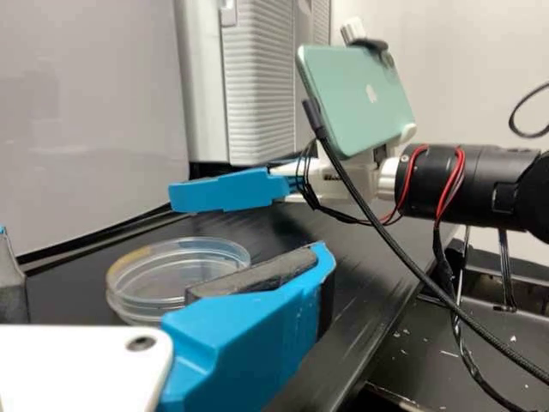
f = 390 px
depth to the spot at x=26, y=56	36.2 centimeters
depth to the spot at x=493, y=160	24.3 centimeters
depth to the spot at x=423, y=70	69.8 centimeters
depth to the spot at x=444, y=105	69.3 centimeters
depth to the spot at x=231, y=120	57.9 centimeters
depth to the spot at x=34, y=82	37.5 centimeters
